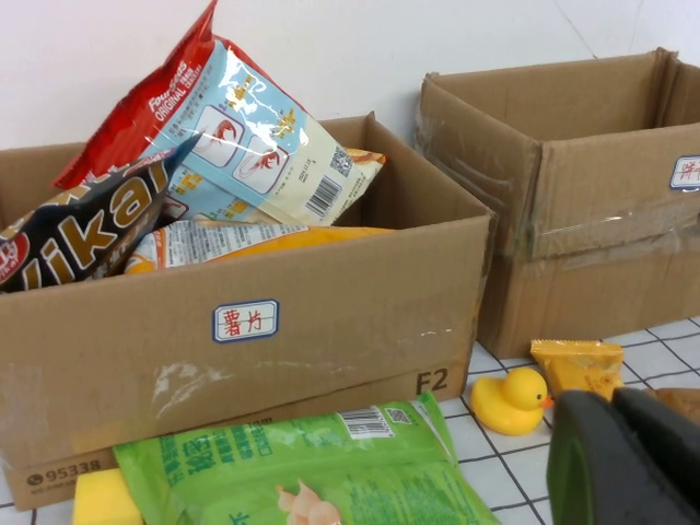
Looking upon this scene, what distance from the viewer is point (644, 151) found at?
17.64 inches

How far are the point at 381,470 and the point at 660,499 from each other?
0.296 meters

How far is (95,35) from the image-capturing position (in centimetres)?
48.2

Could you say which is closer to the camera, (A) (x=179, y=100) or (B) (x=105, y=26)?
(A) (x=179, y=100)

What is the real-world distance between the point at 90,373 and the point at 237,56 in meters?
0.232

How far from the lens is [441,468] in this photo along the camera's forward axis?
378 millimetres

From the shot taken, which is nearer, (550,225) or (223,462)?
(223,462)

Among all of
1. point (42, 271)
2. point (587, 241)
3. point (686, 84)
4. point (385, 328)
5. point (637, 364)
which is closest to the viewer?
point (42, 271)

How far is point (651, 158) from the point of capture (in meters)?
0.454

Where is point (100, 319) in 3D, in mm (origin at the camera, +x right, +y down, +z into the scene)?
(-125, 25, 336)

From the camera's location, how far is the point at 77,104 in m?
0.502

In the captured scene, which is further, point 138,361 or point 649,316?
point 649,316

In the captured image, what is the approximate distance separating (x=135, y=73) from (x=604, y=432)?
0.486 metres

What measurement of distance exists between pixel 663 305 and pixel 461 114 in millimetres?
243

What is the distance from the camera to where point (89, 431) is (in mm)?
370

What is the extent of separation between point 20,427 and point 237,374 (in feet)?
0.383

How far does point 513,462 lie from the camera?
1.446 feet

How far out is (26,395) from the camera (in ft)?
1.130

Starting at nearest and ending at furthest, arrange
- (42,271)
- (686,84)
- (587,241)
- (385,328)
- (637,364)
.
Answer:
(42,271), (385,328), (587,241), (637,364), (686,84)

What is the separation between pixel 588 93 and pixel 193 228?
0.401m

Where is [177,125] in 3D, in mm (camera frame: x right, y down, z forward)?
(-109, -95, 429)

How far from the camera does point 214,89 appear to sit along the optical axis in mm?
435

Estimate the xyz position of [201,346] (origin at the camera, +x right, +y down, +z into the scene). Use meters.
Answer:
(-0.080, 0.042, 0.368)
